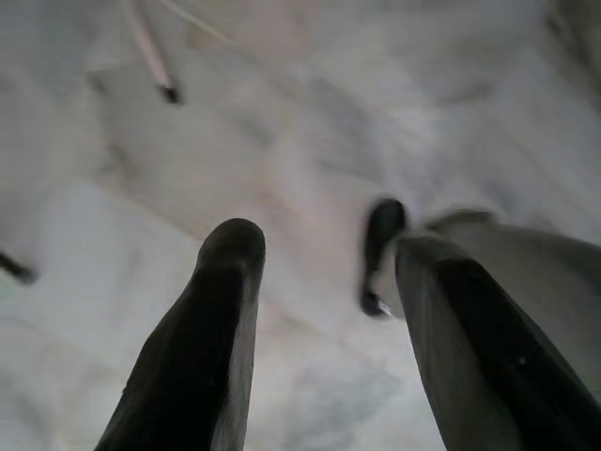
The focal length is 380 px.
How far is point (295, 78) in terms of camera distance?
613 millimetres

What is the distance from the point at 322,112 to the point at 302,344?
383 mm

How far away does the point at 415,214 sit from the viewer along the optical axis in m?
0.622

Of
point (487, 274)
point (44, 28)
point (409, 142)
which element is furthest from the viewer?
point (44, 28)

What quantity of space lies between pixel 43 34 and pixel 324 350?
861 millimetres

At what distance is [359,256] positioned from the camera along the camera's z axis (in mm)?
628

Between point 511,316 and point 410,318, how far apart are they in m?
0.032

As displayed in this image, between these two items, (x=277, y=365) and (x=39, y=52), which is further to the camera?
(x=39, y=52)

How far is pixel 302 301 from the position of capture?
2.086ft

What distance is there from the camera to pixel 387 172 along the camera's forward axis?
61.9 cm

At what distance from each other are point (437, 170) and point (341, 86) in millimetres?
204

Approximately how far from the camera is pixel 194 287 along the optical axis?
0.229 feet

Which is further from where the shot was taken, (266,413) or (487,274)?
(266,413)

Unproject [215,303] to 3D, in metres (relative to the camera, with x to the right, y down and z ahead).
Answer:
(-0.015, 0.014, 0.064)

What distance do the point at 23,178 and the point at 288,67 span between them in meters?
0.623

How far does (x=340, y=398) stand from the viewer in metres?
0.650

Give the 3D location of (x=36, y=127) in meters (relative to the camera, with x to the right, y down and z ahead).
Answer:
(-0.576, -0.202, 0.816)

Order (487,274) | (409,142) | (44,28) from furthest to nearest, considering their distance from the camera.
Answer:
(44,28), (409,142), (487,274)

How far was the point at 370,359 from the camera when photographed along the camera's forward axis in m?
0.642

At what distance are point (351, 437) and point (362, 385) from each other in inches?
3.80

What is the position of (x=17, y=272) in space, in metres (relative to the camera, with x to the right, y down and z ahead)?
(-0.539, 0.094, 0.714)

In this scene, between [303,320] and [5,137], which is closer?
[303,320]

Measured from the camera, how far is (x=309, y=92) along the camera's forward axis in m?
0.615
